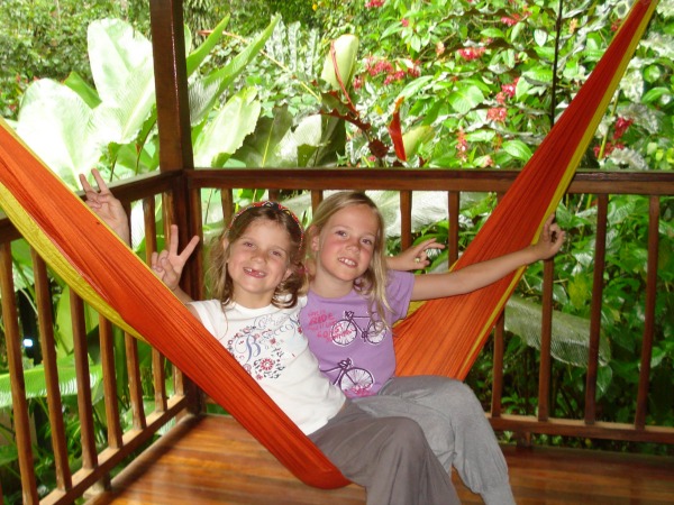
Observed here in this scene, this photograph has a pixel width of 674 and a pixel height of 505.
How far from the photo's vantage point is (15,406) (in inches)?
65.5

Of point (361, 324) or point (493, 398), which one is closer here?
point (361, 324)

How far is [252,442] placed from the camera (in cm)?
228

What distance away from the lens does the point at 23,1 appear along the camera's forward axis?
17.6 feet

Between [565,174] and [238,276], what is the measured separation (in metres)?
0.80

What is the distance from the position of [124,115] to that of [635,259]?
1708mm

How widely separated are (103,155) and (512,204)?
1.69 metres

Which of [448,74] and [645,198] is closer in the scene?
[645,198]

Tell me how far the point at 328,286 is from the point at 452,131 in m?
1.93

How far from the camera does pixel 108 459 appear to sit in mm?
2045

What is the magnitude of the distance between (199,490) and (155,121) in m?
1.26

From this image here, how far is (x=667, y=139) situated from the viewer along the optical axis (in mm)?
2932

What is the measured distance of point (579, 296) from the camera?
2.40 m

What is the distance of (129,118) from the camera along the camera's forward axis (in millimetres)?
2553

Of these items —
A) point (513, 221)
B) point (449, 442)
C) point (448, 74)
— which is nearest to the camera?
point (449, 442)

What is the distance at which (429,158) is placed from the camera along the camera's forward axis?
3.29 m

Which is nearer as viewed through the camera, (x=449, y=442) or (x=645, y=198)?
(x=449, y=442)

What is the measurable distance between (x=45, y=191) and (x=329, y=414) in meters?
0.72

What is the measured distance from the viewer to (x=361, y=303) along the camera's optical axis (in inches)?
70.2

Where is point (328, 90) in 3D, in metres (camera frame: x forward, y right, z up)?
(2.99, -0.03, 0.62)

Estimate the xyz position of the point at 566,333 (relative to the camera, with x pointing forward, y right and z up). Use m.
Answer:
(2.23, 0.66, -0.23)

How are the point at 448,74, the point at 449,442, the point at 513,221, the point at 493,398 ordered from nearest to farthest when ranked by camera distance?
the point at 449,442
the point at 513,221
the point at 493,398
the point at 448,74

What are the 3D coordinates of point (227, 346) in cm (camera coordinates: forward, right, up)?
(166, -23, -20)
